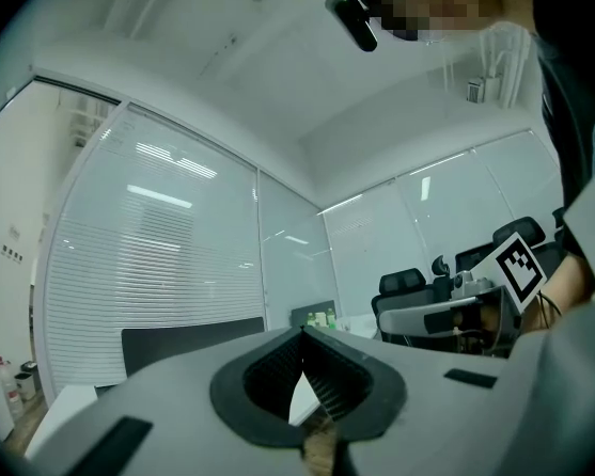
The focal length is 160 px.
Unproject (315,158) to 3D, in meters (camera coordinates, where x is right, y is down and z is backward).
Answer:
(0.309, -1.374, -2.623)

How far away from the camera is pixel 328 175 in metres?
2.435

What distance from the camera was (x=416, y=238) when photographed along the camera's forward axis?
162.8 centimetres

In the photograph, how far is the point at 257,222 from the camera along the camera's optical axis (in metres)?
1.324

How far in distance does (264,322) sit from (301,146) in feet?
9.490

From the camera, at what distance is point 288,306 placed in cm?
127.2

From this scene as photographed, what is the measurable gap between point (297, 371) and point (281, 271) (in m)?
1.288

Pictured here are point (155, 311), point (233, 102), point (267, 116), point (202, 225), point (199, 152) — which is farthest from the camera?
point (267, 116)

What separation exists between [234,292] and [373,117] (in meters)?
3.007

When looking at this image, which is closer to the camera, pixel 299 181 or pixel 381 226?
pixel 381 226

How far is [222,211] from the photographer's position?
3.543ft

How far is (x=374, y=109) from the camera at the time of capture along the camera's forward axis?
211.0 centimetres

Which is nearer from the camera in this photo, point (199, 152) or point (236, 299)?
point (236, 299)

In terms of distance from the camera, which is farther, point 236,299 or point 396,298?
point 396,298

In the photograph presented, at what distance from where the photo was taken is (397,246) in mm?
1746

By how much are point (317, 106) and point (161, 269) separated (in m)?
2.912

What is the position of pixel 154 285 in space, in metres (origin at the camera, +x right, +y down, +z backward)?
(-0.685, 0.218, -0.600)

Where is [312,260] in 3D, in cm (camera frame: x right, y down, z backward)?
(17.0, 26.0, -180.6)

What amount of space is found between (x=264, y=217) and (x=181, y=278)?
0.852 m

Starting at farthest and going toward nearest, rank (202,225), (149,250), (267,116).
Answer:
(267,116)
(202,225)
(149,250)

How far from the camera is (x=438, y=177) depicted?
155.0 cm

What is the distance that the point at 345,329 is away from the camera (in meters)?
1.131

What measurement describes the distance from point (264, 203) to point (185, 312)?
1094mm
